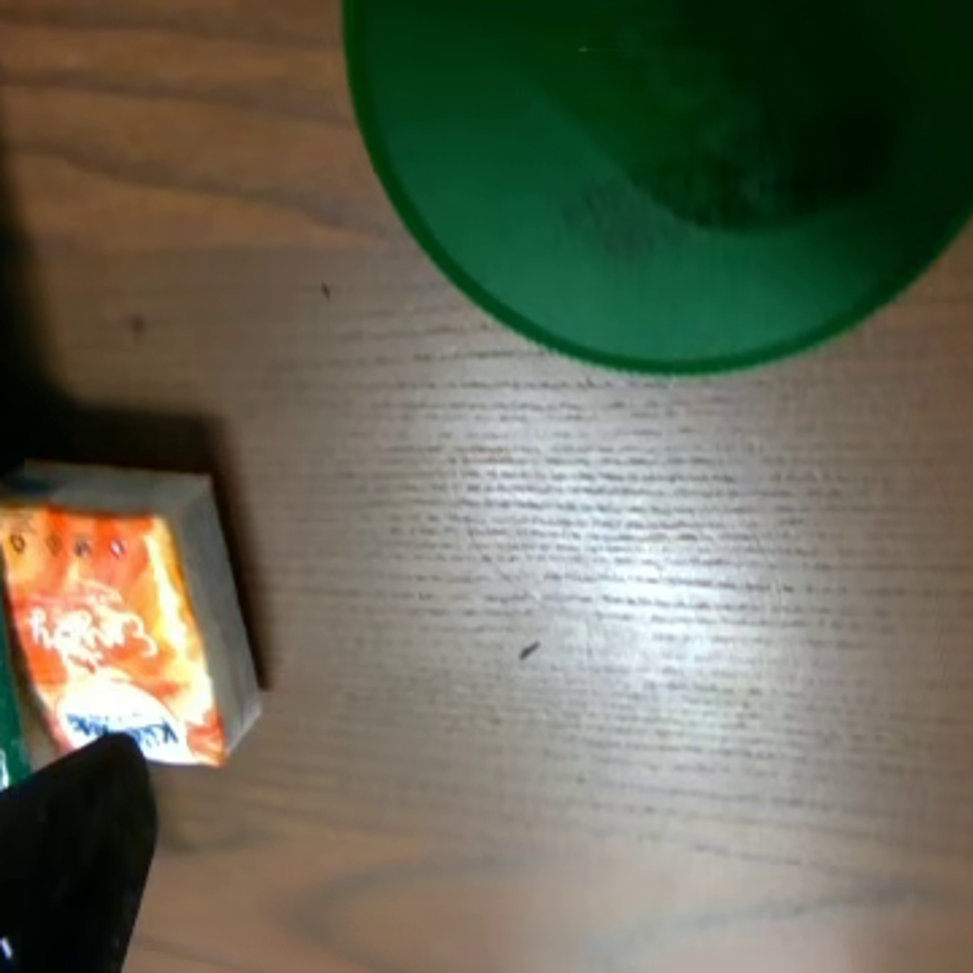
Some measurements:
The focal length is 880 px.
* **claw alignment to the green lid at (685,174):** right by 1 centimeter and up by 6 centimeters
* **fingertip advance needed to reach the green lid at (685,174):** 2 centimeters
